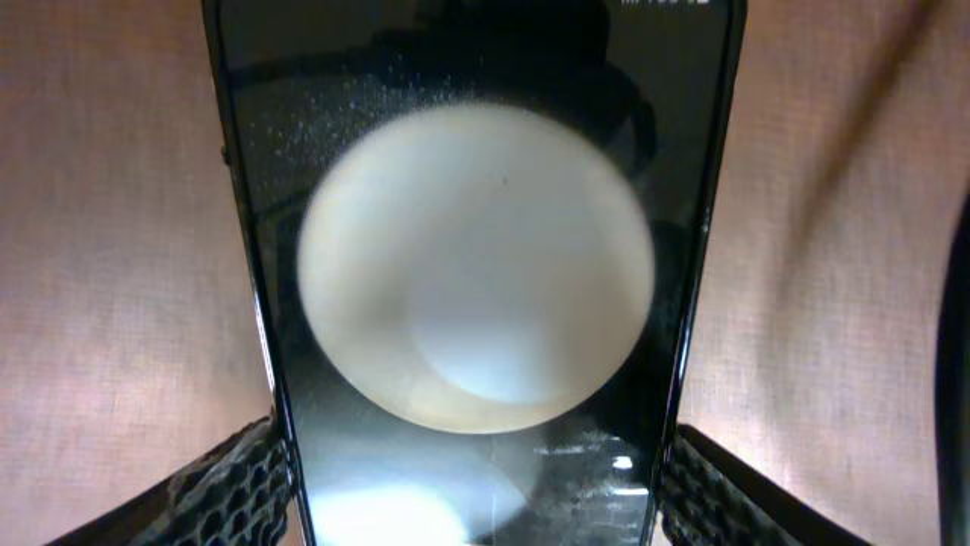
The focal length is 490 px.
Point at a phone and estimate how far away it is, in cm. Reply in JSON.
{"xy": [617, 65], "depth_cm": 7.0}
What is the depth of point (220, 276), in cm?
9.4
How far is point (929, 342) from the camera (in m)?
0.10
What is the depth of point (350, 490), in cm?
9.5
